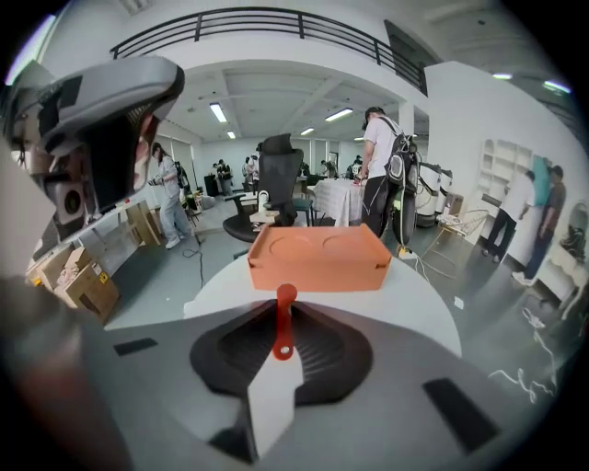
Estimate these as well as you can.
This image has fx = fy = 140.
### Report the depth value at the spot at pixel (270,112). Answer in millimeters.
It's 3250 mm away.

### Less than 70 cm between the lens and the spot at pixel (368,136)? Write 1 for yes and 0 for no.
0

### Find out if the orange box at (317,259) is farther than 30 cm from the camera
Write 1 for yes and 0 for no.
0

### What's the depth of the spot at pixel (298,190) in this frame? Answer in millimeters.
Close to 4494 mm.

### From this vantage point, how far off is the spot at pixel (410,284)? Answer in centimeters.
Close to 23.0 cm.

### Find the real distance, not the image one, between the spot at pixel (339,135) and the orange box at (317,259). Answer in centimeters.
About 672.4 cm apart.

